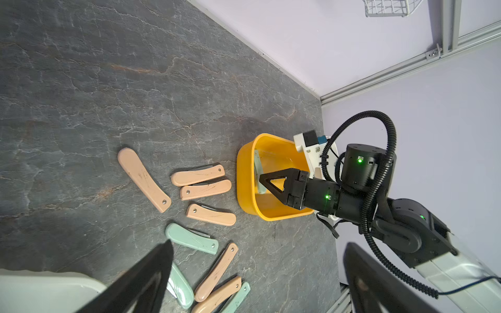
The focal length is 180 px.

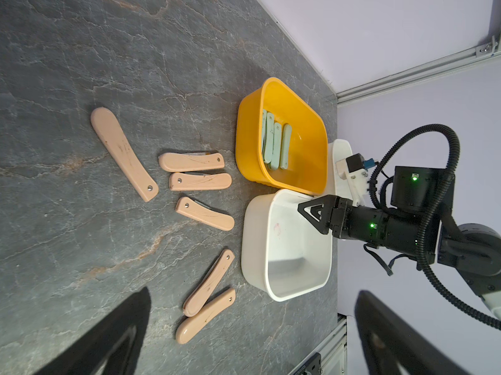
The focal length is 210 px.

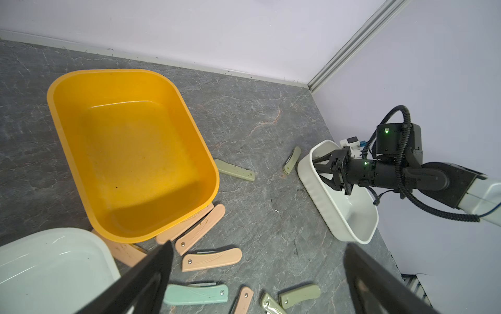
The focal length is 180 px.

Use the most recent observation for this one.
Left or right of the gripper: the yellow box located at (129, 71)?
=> Left.
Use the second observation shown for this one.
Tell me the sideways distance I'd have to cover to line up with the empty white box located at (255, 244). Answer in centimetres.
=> Right: 1.4 cm.
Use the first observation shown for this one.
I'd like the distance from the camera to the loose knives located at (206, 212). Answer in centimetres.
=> Approx. 30.8 cm.
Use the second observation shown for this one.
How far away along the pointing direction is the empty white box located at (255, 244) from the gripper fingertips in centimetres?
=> Approx. 19.2 cm.
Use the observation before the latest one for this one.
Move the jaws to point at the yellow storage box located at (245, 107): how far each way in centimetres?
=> Left: 0.0 cm, up: 3.8 cm.
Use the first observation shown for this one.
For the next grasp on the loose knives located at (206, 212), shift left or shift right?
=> Left.
